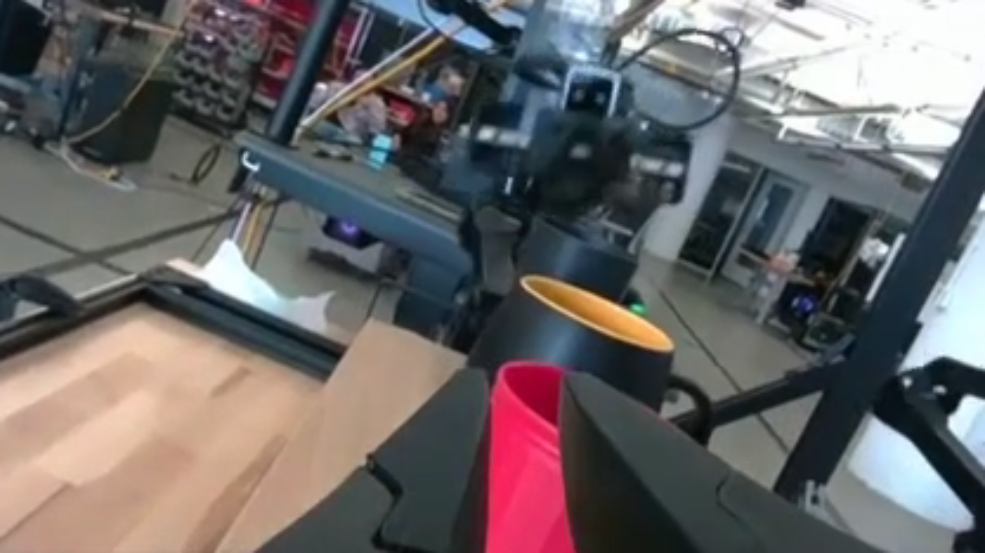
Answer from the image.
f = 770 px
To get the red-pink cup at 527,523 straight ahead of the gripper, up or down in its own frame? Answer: down
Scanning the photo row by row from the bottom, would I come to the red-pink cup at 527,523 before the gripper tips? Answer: yes
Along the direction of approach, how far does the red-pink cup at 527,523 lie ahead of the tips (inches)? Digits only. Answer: 5.0
